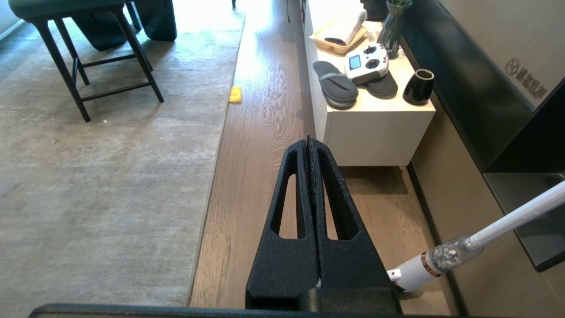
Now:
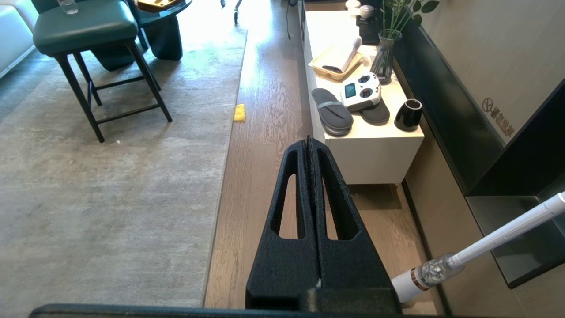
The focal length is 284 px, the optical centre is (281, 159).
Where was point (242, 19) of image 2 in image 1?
[241, 3]
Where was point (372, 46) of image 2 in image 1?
[378, 22]
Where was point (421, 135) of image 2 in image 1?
[432, 109]
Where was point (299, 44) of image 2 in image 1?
[299, 28]
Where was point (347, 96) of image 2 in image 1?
[351, 68]
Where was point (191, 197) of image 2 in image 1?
[182, 179]
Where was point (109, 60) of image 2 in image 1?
[99, 40]
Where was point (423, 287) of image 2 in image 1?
[435, 272]
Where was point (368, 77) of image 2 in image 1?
[374, 48]
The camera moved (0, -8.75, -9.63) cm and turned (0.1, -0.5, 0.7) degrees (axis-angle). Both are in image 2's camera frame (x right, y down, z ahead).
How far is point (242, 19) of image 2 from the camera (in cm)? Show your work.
Same point in image 1: (241, 3)
Lens distortion: small
Corrected for the turn = (241, 3) rotated by (-0.1, 0.5, -0.7) degrees = (242, 4)
Disparity in y = 4 - 19 = -15 px
Pixels from centre = 4 - 159 = -155 px
Depth = (focal length · move down - pixels from centre · move ahead) / disparity = (284 · (-8.75) - (-155) · (-9.63)) / (-15) = (-2485 - 1492.65) / (-15) = -3977.65 / (-15) = 265.2 cm
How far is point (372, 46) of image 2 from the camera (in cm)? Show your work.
Same point in image 1: (378, 22)
Lens distortion: small
Corrected for the turn = (378, 22) rotated by (-0.1, 0.5, -0.7) degrees = (379, 21)
Disparity in y = 21 - 46 = -25 px
Pixels from centre = 21 - 159 = -138 px
Depth = (focal length · move down - pixels from centre · move ahead) / disparity = (284 · (-8.75) - (-138) · (-9.63)) / (-25) = (-2485 - 1328.94) / (-25) = -3813.94 / (-25) = 152.6 cm
